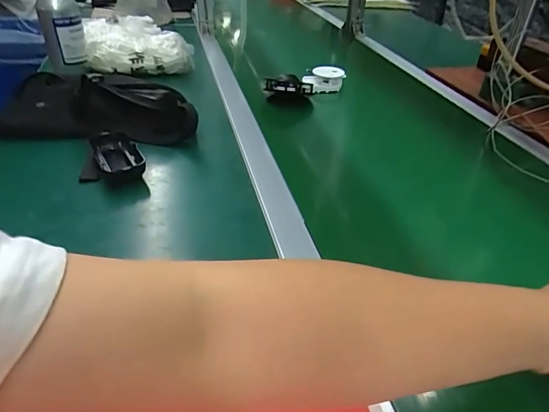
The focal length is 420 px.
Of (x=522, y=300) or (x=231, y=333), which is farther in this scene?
(x=522, y=300)

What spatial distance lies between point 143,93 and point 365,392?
1.860 feet

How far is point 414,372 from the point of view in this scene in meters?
0.23

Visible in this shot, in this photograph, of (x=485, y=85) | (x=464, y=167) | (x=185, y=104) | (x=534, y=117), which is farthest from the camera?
(x=464, y=167)

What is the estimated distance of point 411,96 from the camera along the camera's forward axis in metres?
0.80

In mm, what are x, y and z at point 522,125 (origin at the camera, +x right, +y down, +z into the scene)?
(434, -140, 710)

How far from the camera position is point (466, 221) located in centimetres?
96.5

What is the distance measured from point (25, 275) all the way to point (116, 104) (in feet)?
1.72

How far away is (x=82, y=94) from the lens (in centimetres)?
64.4

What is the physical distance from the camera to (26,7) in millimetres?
2173

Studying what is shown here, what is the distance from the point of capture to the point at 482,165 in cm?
85.6

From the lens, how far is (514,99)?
2.450 ft

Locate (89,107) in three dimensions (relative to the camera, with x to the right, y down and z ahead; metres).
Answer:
(-0.277, -0.149, 0.637)

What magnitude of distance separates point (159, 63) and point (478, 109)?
63.6cm

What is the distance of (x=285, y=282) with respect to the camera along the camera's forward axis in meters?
0.21

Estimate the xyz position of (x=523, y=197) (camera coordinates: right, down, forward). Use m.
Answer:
(0.526, -0.019, 0.859)

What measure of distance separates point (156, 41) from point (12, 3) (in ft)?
6.32

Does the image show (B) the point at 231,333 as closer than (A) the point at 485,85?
Yes

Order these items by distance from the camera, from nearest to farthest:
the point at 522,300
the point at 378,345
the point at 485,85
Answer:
the point at 378,345
the point at 522,300
the point at 485,85

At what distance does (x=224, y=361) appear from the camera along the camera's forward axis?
0.644ft

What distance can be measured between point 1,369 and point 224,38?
3.883 feet

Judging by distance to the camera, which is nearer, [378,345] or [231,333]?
[231,333]

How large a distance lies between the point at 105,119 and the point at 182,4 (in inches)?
40.55
